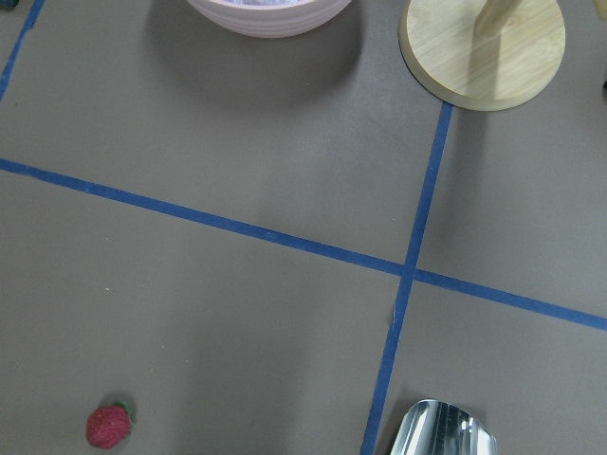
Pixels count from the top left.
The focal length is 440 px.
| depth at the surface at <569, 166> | 38.6 cm |
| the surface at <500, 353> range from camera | 35.8 cm |
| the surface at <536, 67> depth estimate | 39.1 cm |
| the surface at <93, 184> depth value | 38.4 cm |
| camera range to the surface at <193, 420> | 35.0 cm |
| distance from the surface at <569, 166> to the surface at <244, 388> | 33.8 cm |
